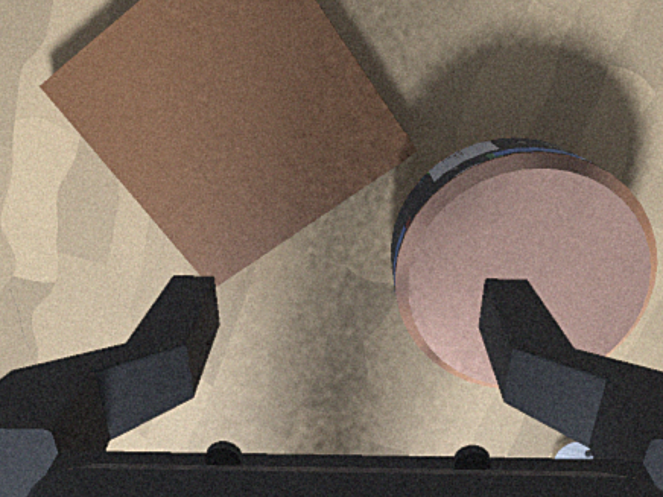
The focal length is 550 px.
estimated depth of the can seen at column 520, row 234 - 17.3 centimetres
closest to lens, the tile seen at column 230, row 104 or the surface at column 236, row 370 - The tile seen at column 230, row 104
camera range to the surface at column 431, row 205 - 17.3 centimetres
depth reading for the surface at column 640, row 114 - 19.1 centimetres
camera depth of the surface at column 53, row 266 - 22.3 centimetres
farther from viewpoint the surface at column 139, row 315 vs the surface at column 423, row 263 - The surface at column 139, row 315
